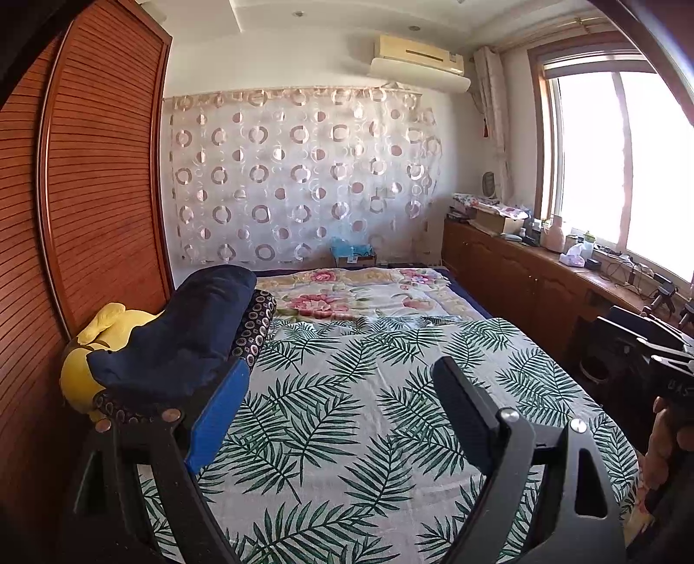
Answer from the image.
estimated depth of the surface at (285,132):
1.72 metres
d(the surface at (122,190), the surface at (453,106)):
2.45 metres
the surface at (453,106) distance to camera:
1.79 metres
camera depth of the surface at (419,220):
2.15 metres
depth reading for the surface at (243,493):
0.21 metres
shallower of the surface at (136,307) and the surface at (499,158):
The surface at (136,307)
